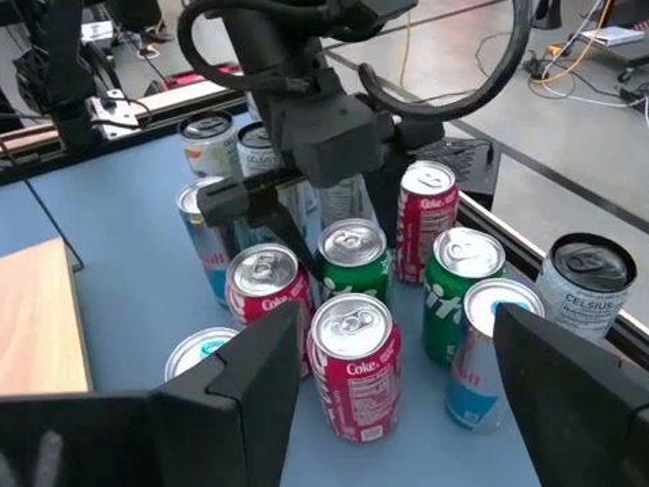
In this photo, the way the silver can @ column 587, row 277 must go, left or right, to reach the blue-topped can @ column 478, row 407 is left.
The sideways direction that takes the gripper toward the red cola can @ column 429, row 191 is right.
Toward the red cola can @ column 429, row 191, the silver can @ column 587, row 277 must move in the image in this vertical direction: up.
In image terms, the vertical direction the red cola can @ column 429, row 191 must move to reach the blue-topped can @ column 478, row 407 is down.
